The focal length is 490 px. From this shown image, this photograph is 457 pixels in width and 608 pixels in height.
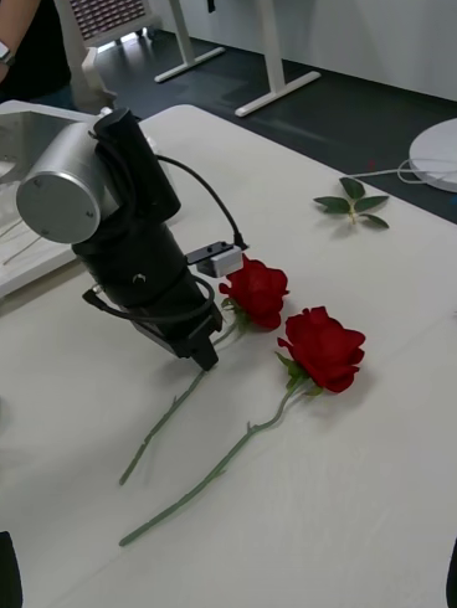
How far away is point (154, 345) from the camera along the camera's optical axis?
620mm

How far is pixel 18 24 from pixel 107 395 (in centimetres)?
105.2

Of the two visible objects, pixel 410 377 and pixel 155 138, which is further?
pixel 155 138

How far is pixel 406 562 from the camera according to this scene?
38.5 centimetres

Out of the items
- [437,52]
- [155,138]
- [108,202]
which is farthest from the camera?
[437,52]

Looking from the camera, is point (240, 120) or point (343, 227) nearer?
point (343, 227)

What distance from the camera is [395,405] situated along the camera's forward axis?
485 millimetres

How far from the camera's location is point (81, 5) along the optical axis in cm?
391.5

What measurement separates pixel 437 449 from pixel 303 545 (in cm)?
14.9

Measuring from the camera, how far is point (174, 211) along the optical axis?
1.410 ft

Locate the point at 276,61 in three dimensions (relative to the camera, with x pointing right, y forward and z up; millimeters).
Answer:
(267, 2723, 1359)

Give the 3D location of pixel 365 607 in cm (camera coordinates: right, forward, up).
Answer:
(10.5, 37.1, -23.3)

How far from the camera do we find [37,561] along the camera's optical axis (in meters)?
0.455

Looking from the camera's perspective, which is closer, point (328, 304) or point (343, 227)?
point (328, 304)

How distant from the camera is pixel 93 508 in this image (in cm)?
48.1

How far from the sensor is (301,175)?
0.824m

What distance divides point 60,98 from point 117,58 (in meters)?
3.173

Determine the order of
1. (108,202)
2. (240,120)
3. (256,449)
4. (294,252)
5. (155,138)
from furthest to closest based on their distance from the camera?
(240,120), (155,138), (294,252), (256,449), (108,202)

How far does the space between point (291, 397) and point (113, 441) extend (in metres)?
0.199

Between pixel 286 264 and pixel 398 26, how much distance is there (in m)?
2.197

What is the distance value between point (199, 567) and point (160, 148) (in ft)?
2.739

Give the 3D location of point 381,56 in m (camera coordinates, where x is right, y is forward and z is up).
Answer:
(0.785, 2.492, 1.270)

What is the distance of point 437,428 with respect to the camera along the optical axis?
458 millimetres
